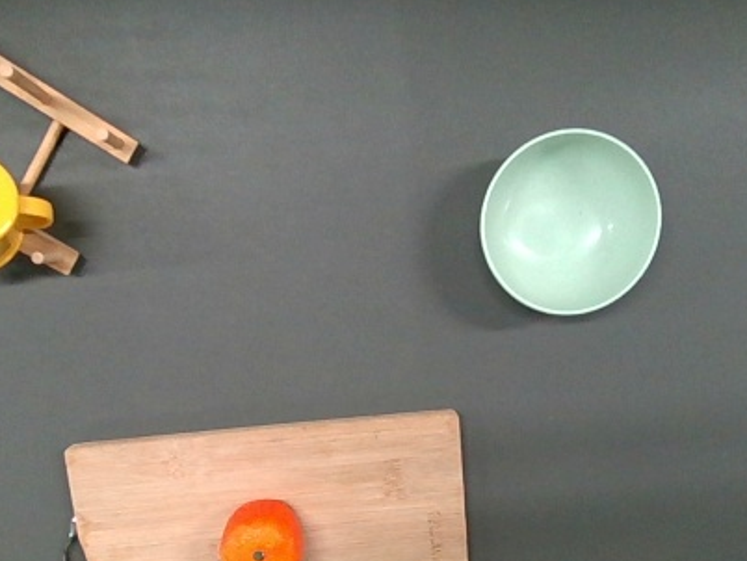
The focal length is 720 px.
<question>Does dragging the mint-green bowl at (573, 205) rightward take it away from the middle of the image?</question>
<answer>Yes.</answer>
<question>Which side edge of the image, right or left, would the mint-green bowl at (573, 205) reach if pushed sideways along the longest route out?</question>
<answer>Left.</answer>
